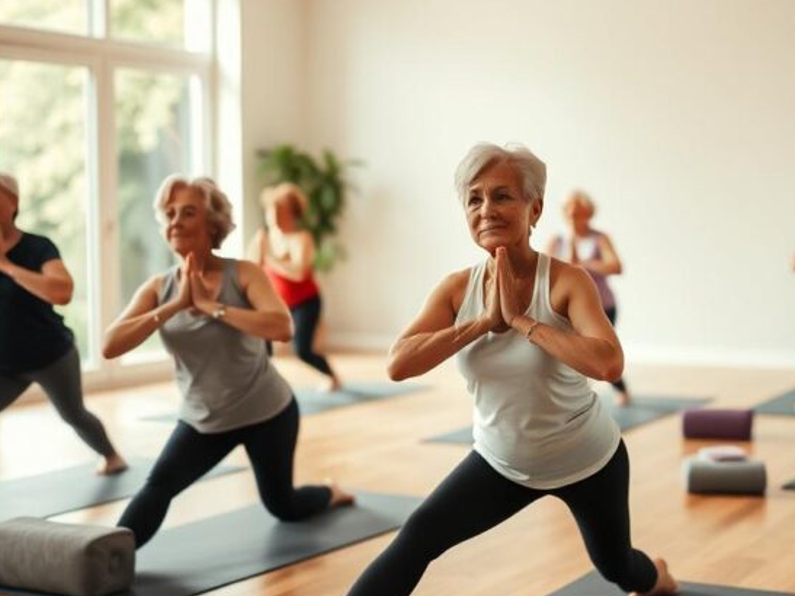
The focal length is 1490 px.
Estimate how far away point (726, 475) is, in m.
5.199
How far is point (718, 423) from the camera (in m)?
6.406
